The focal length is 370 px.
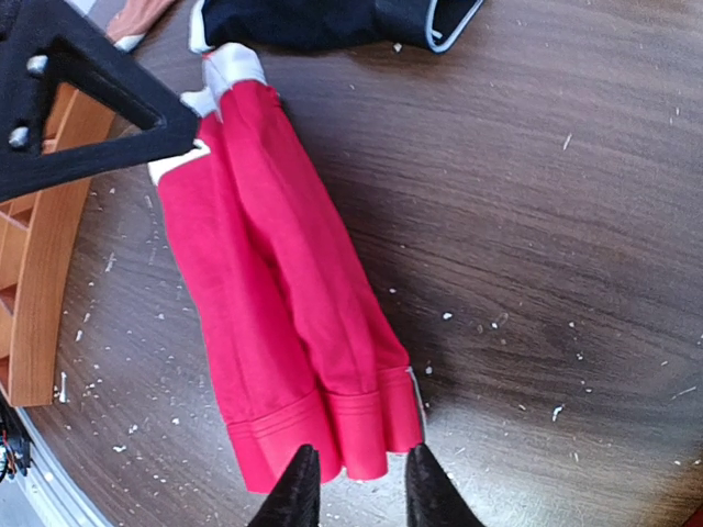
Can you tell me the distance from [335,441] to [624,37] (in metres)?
0.25

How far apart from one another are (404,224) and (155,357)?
0.18 m

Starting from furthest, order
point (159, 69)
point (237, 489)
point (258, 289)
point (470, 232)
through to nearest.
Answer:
point (159, 69), point (237, 489), point (470, 232), point (258, 289)

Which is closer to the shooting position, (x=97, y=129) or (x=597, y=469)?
(x=597, y=469)

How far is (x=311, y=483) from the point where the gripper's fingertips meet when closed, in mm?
20

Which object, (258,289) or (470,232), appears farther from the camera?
(470,232)

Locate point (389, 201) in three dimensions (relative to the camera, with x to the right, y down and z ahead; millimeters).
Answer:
(16, -29, 179)

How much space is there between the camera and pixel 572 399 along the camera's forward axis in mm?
136

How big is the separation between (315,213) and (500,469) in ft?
0.45

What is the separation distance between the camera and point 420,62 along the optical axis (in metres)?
0.18

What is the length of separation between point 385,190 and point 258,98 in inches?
2.97

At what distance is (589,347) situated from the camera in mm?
137

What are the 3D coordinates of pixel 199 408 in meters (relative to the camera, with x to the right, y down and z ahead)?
(-0.096, 0.090, 0.202)

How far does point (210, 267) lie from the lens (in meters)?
0.18

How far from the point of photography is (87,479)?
0.791ft

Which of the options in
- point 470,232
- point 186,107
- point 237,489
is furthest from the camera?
point 237,489

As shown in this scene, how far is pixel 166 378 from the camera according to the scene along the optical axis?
0.21 metres

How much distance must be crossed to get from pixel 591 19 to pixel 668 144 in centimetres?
8.5

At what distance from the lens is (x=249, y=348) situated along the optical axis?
13.5cm

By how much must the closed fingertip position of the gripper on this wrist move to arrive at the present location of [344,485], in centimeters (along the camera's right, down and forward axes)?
(-0.8, 5.8, 7.2)

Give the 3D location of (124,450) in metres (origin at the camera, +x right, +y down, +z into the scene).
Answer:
(-0.179, 0.147, 0.224)

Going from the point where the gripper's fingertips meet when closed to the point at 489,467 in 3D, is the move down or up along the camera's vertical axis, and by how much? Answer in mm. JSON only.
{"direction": "down", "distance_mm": 38}

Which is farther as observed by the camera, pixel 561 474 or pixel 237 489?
pixel 237 489

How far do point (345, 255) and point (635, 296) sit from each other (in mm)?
130

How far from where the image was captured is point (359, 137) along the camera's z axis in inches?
7.49

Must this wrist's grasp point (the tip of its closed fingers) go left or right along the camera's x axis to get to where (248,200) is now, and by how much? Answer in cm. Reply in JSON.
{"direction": "left", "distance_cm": 4.3}

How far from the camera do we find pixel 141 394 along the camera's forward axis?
8.74 inches
